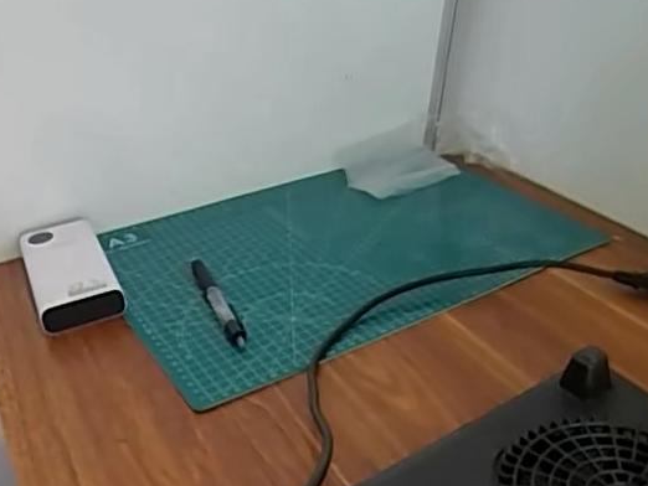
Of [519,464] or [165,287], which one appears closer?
[519,464]

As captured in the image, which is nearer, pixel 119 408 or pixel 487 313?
pixel 119 408

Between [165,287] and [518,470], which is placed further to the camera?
[165,287]

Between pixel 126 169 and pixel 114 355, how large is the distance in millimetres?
557

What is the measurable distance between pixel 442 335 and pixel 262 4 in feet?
0.966

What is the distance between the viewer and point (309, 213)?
77.2 centimetres

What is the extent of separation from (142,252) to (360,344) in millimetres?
264

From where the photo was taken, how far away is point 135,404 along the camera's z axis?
1.689 ft

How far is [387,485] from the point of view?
381mm

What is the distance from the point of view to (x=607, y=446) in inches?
15.77

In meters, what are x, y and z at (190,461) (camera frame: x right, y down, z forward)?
(-0.085, 0.140, 0.465)

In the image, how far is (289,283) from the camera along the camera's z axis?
65.0cm

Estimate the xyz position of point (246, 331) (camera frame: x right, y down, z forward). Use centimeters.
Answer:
(-6.2, 7.1, 58.6)

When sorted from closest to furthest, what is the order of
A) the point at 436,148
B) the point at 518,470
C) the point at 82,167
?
the point at 518,470
the point at 436,148
the point at 82,167

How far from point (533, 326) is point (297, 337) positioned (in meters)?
0.202

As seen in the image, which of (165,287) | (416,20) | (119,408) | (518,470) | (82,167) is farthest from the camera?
(82,167)

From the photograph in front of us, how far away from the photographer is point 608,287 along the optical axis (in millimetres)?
631

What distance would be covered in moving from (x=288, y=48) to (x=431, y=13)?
0.183m

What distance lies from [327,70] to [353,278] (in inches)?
10.22

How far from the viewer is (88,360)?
1.882 ft

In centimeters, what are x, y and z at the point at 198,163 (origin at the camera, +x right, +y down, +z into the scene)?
(-17.6, -11.2, 100.8)

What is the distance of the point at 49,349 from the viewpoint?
58.7 cm

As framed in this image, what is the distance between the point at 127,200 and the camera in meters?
1.171
